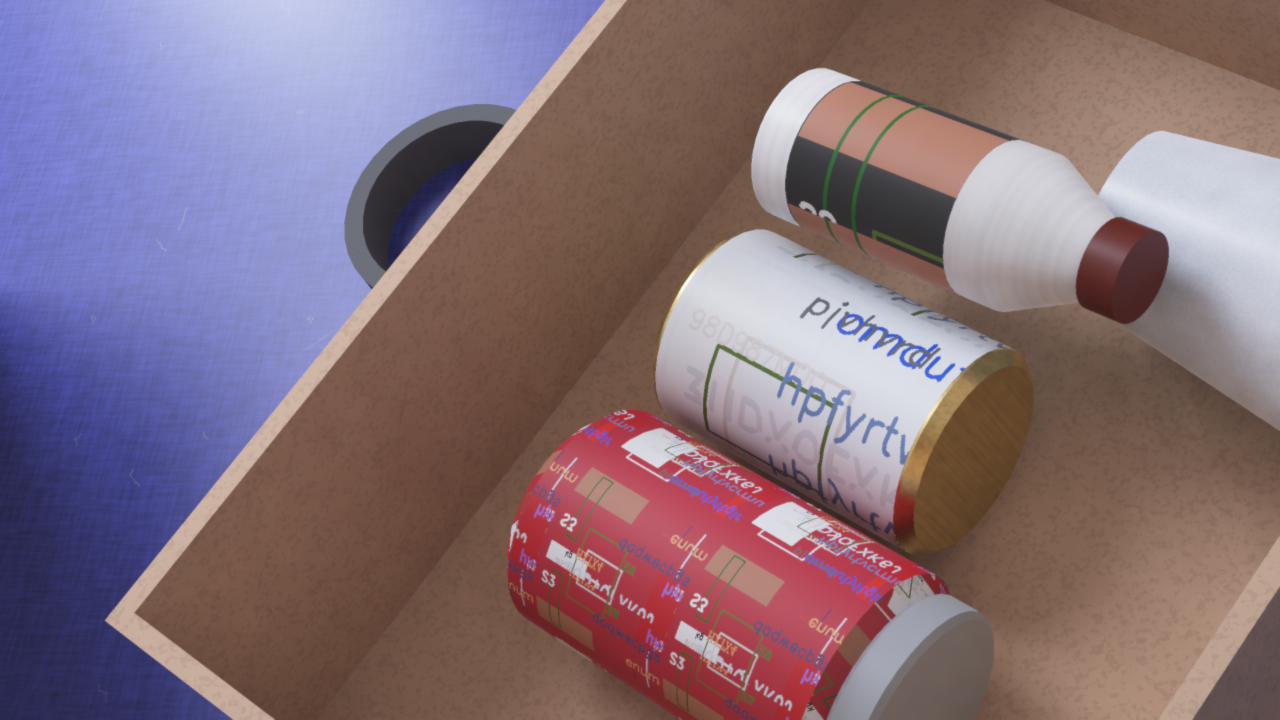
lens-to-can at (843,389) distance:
27.2 inches
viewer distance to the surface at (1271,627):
22.8 inches
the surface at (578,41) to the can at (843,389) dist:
6.0 inches
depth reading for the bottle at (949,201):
26.5 inches
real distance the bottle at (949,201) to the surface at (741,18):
6.2 inches
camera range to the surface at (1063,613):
27.9 inches
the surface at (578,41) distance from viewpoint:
29.1 inches
